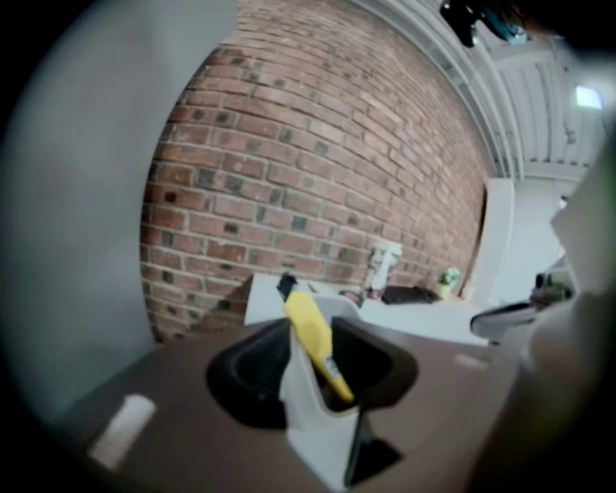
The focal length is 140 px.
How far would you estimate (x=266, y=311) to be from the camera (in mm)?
253

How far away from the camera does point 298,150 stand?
356mm

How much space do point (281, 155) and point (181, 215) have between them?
0.309m

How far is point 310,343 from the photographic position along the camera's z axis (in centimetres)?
10.7

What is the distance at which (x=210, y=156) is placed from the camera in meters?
0.293

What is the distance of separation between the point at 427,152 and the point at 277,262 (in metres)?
0.823

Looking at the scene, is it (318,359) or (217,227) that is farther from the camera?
(217,227)

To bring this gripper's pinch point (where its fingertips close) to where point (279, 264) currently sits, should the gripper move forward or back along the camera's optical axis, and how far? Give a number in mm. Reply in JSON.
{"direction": "forward", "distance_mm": 302}

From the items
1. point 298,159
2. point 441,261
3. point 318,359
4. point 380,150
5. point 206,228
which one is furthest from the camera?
point 441,261

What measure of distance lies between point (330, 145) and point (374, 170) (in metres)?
0.177

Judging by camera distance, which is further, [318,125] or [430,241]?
[430,241]

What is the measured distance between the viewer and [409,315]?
35.7cm

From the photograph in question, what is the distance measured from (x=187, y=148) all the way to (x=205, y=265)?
0.319m

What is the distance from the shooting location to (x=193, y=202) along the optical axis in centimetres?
30.7

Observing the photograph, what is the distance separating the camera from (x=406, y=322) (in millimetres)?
319

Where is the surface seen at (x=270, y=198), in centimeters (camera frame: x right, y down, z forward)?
(-10.0, -12.6, 36.6)

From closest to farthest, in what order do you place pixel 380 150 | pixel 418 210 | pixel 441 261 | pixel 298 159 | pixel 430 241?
pixel 298 159 → pixel 380 150 → pixel 418 210 → pixel 430 241 → pixel 441 261

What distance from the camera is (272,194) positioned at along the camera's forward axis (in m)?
0.364

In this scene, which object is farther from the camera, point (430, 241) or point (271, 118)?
point (430, 241)

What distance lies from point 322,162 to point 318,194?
0.098m

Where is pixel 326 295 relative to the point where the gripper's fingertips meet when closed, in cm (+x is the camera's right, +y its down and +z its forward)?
(1.6, 1.1, 7.3)

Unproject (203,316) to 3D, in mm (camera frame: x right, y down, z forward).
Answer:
(-334, 223, 375)

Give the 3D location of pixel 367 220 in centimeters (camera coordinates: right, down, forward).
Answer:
(19.9, -9.0, 47.0)

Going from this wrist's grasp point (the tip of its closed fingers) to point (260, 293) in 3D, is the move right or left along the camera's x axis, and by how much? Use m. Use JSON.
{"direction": "left", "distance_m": 0.116}

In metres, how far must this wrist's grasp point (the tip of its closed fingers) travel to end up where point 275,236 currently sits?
0.309

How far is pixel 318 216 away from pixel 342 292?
224 millimetres

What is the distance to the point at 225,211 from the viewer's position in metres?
0.338
